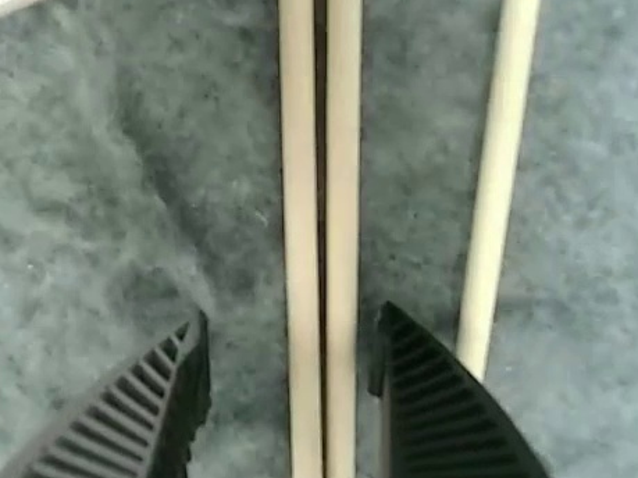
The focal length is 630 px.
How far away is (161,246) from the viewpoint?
12.0 centimetres

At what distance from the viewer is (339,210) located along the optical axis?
118 mm

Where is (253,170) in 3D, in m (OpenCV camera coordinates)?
(-0.013, -0.013, 0.120)

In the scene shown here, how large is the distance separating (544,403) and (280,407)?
0.179 feet

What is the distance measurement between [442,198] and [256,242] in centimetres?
3.7

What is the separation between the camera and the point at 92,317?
0.12 meters

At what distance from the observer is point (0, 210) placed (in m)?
0.12

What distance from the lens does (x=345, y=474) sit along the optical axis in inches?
5.11

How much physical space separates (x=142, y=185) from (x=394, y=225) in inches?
1.94

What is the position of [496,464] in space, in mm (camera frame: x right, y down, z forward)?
(24, 31, 87)

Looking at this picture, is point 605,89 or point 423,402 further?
point 605,89

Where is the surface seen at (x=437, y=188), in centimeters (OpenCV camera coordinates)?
(2.3, -1.0, 12.4)

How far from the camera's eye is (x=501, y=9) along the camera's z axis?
0.395ft

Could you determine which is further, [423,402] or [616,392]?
[616,392]

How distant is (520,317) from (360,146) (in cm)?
4.8

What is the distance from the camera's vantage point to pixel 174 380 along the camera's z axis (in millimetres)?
102

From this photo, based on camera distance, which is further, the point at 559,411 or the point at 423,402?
the point at 559,411

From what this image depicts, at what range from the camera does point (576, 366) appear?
5.21 inches

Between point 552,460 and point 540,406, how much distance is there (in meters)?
0.01

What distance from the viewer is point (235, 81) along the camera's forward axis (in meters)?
0.12

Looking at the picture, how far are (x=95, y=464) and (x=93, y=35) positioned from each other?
7.5cm
